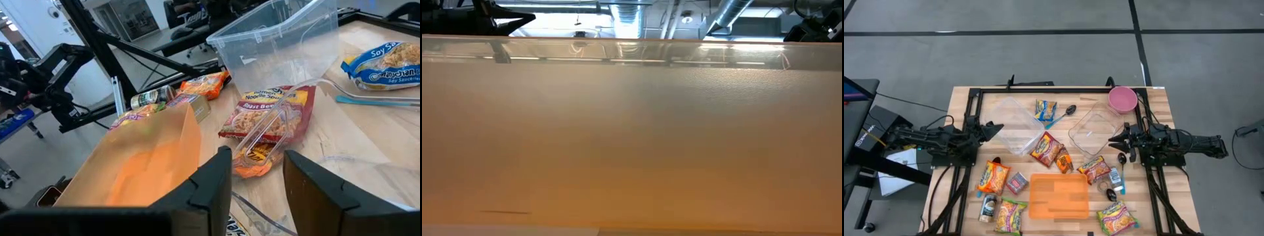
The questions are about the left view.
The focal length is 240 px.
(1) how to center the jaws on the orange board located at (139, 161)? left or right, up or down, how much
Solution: 7.8 inches left / 7.5 inches down
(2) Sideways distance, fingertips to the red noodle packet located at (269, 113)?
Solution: 1.6 inches right
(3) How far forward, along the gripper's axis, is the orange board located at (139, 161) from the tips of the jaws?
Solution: About 12.3 inches
